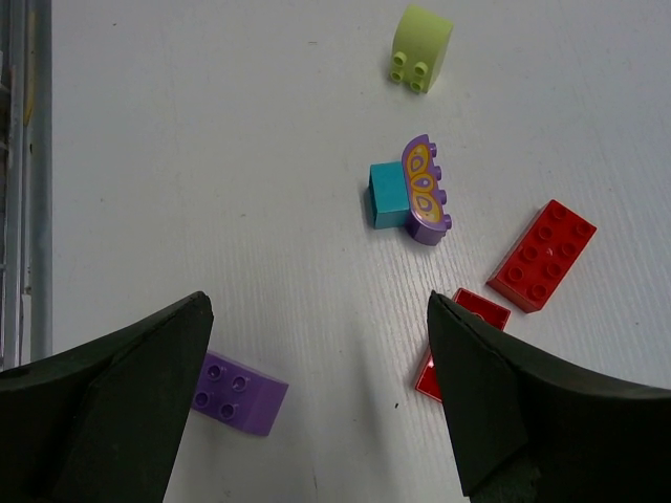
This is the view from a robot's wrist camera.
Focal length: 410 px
> The purple brick @ (237, 391) is how far from the camera, in m?
0.230
> closest to cam between the spot at pixel (85, 236) and the red plate @ (483, 307)?
red plate @ (483, 307)
> Depth-wise, the spot at pixel (439, 469) or the spot at pixel (493, 68): which comes first?
spot at pixel (439, 469)
> How far from the camera would you say the spot at pixel (15, 182) is, in m?
0.307
